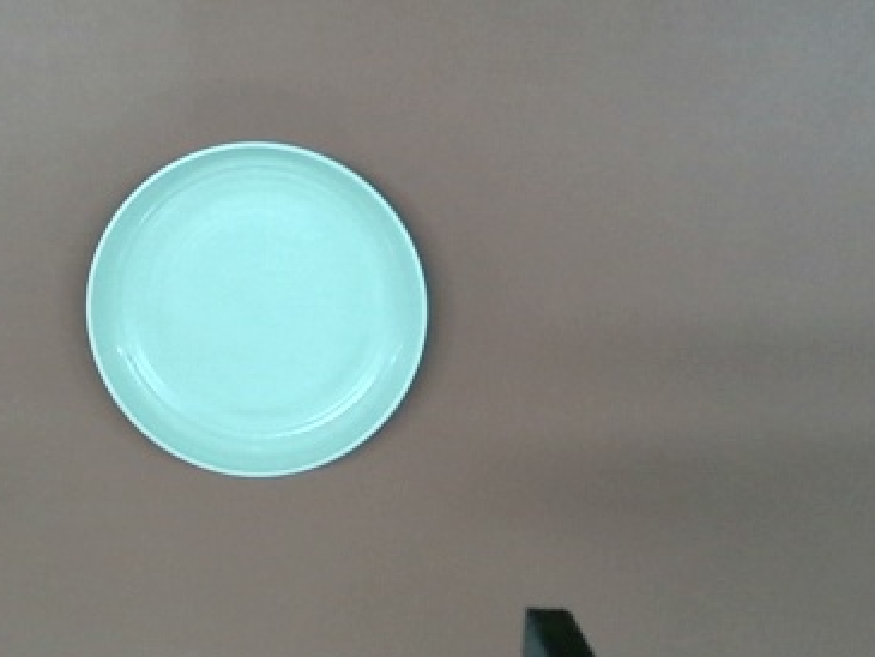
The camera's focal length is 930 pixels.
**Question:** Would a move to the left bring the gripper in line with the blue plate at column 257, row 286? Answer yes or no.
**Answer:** Yes.

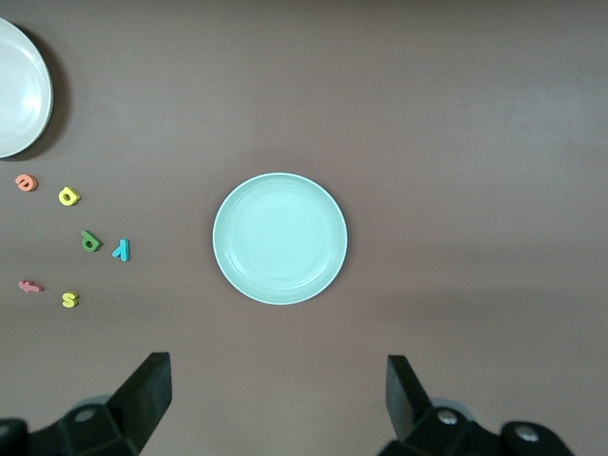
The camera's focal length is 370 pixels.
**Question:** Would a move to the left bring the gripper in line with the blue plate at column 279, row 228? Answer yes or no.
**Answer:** Yes.

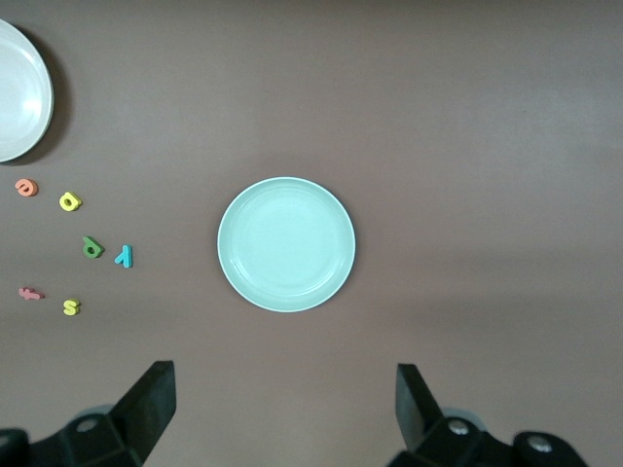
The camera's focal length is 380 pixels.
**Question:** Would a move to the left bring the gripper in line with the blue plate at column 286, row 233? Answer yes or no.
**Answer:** Yes.

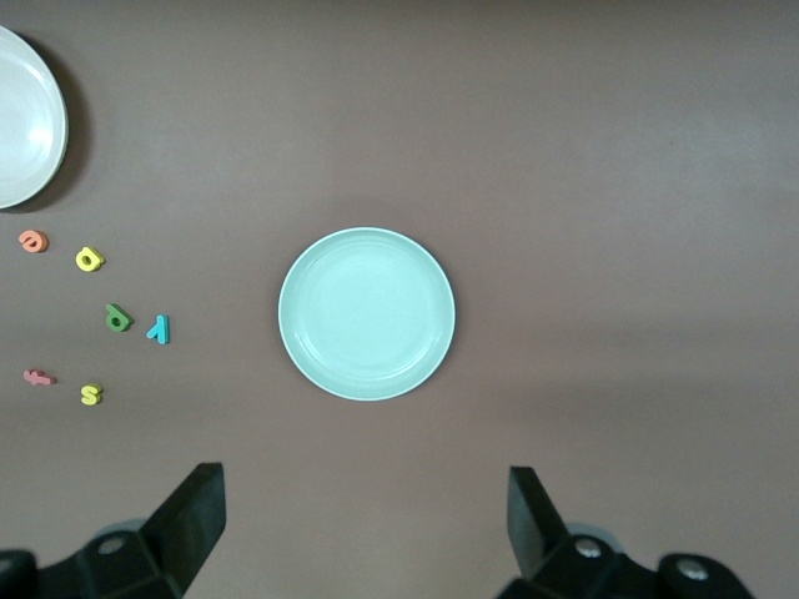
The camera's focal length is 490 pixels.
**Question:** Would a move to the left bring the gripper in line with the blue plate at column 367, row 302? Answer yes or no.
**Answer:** Yes.

